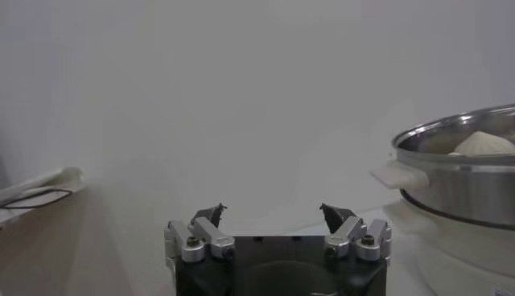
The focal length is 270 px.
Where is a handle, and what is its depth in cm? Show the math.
Location: (397, 176)
Edges: (371, 173), (426, 175)
Apparent span = √((426 − 371)² + (175 − 173)²) = 55 px
Physical span ≈ 7.2 cm
Distance = focal length × physical span / apparent span = 270 × 7.2 / 55 = 35.3 cm
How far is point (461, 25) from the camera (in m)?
0.60
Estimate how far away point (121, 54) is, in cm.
59.7
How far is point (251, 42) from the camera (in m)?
0.60
